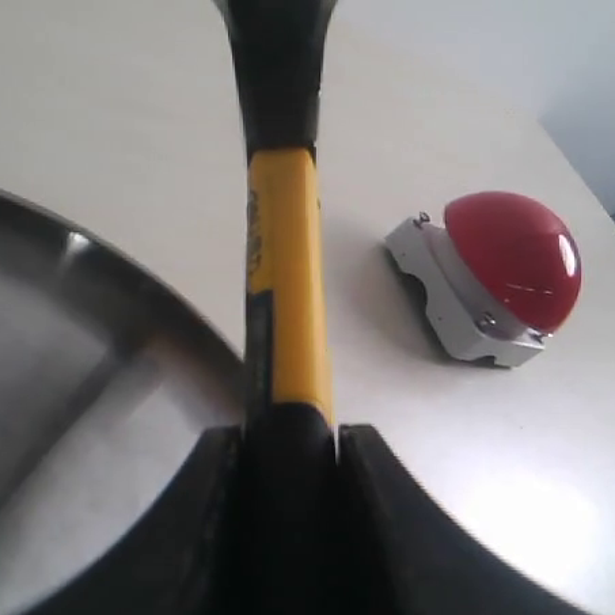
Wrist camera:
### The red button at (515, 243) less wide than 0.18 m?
Yes

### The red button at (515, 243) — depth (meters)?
0.341 m

